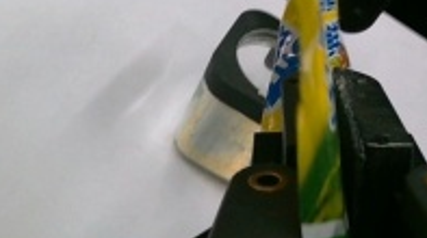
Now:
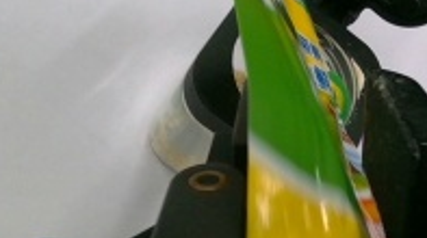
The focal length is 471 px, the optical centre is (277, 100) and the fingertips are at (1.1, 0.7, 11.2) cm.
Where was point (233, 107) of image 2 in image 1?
[252, 102]
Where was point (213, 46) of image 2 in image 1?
[220, 53]
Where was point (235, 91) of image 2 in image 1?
[249, 87]
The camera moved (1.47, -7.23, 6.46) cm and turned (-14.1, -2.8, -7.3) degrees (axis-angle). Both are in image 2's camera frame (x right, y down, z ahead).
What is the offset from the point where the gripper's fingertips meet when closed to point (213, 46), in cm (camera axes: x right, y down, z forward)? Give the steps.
Same point in image 1: (220, 53)
Lens distortion: small
Without the rotation = (220, 53) rotated by (14.1, 2.8, 7.3) degrees = (255, -75)
Disparity in y = -75 - 46 = -121 px
Pixels from centre = -75 - 100 = -175 px
Depth = (focal length * move down - pixels from centre * move ahead) / disparity = (471 * (-7.23) - (-175) * 6.46) / (-121) = (-3405.33 - (-1130.5)) / (-121) = -2274.83 / (-121) = 18.8 cm
Right of the camera = (x - centre x) * depth / focal length = (213 - 277) * 18.8 / 471 = -2.6 cm
Down from the camera = (y - centre y) * depth / focal length = (46 - 100) * 18.8 / 471 = -2.2 cm
From the fingertips = (right, down, depth) - fingertips = (-2.6, -2.2, 18.8) - (1.1, 0.7, 11.2) = (-3.7, -2.9, 7.6) cm
If I closed now, would that point be between the fingertips? no
